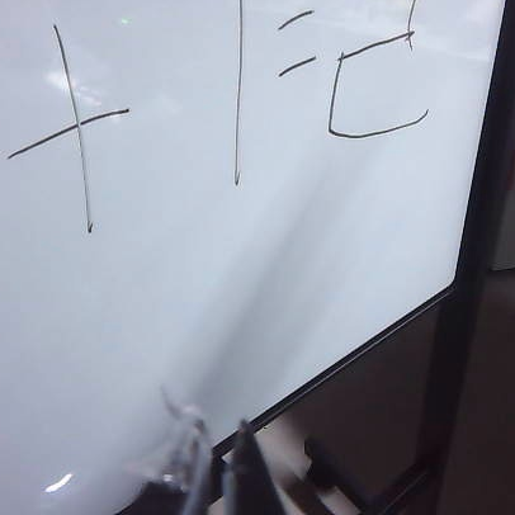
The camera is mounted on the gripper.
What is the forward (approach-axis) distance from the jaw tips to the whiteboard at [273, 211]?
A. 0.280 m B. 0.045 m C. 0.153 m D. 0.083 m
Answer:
A. 0.280 m
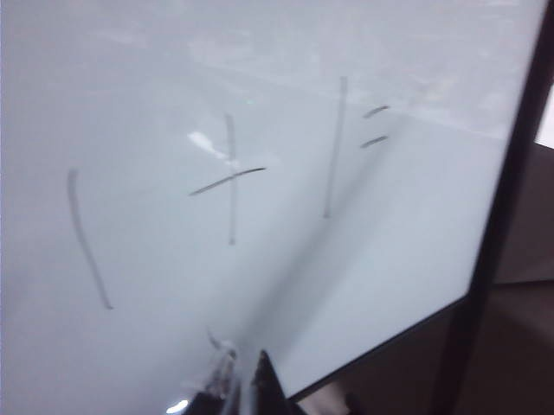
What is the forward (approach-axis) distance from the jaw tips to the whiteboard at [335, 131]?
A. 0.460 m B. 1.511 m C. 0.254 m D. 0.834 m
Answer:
C. 0.254 m
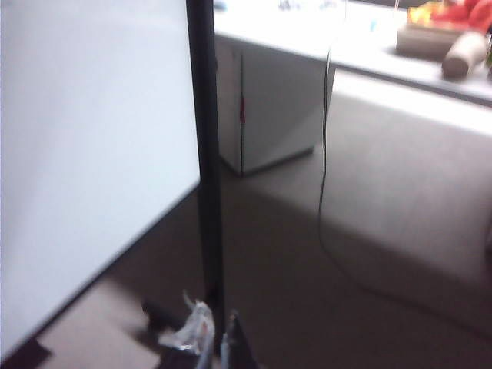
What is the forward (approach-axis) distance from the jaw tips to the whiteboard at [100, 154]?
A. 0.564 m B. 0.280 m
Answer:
B. 0.280 m
